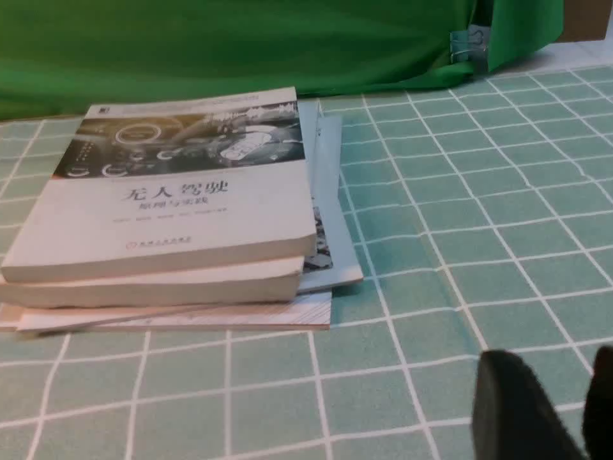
What's the range from the camera to point (212, 373)? Looks like 289 millimetres.
How far from the camera would you say point (516, 117) is? About 501 millimetres from the camera.
How far would I have to move to get from point (212, 373) to point (147, 160) in a straight line? Around 176 millimetres, point to point.
Which sits in front relative to the camera, point (9, 48) or point (115, 404)? Going with point (115, 404).
Identify the one closer to the camera: point (306, 118) or point (147, 160). Point (147, 160) is the nearer one.
